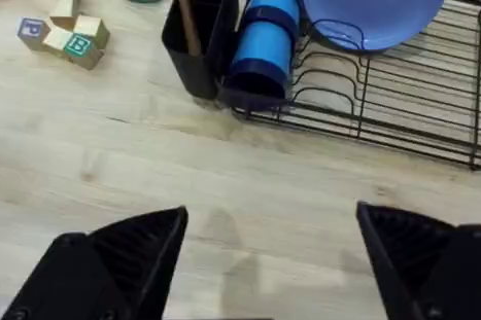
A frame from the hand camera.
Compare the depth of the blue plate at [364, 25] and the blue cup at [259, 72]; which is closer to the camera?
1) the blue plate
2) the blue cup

2

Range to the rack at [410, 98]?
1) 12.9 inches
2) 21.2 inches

2

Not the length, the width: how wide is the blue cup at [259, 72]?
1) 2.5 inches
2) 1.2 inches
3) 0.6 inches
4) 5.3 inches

1

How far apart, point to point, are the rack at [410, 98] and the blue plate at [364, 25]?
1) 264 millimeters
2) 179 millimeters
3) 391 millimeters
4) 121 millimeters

4

